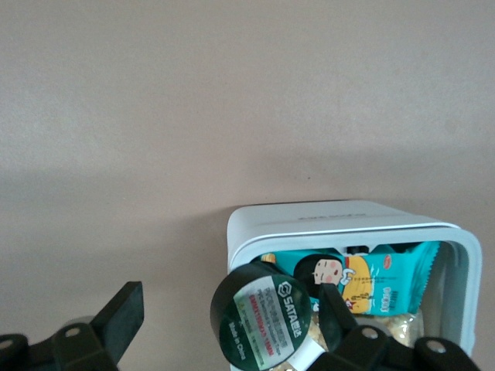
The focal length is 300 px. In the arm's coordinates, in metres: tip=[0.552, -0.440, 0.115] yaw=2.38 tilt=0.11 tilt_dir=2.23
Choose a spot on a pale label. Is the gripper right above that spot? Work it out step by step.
Pale label: pixel (263, 313)
Where the gripper would land: (231, 302)
Offset right in the picture ≈ 0.014 m
Offset up in the picture ≈ 0.002 m
Picture right, in the arm's axes = (cos(yaw), sin(yaw)) = (cos(2.38), sin(2.38)) = (-0.724, 0.690)
Picture up, in the arm's axes = (-sin(yaw), cos(yaw)) = (-0.690, -0.724)
Move = offset right · picture right + offset up · picture up = 0.014 · (-0.724, 0.690) + 0.002 · (-0.690, -0.724) = (-0.012, 0.008) m
Goal = tip + move = (0.552, -0.440) + (-0.012, 0.008) = (0.540, -0.432) m
Distance to move = √((-0.012)² + 0.008²) = 0.014 m
Lined up (within 0.02 m)? 0.014 < 0.02, so yes
